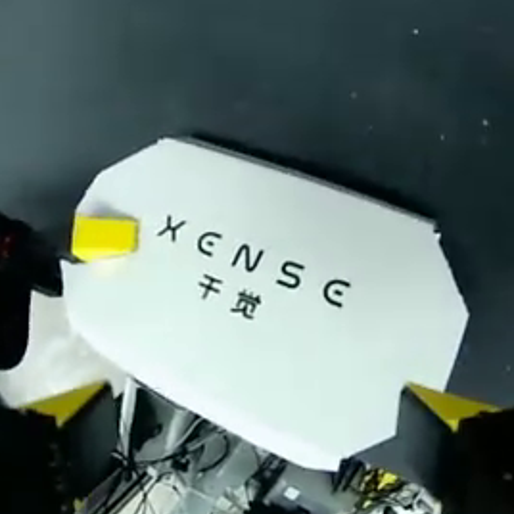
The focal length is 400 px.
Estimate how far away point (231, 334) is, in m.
0.225
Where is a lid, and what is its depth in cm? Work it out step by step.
Pixel: (277, 300)
Edge pixels: (213, 422), (307, 177)
Apparent size = √((307 − 213)² + (422 − 177)²) = 262 px
Actual size ≈ 16.1 cm
Distance = focal length × actual size ÷ apparent size = 400 × 16.1 ÷ 262 = 24.6 cm
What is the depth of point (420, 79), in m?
0.234
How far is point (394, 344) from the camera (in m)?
0.205
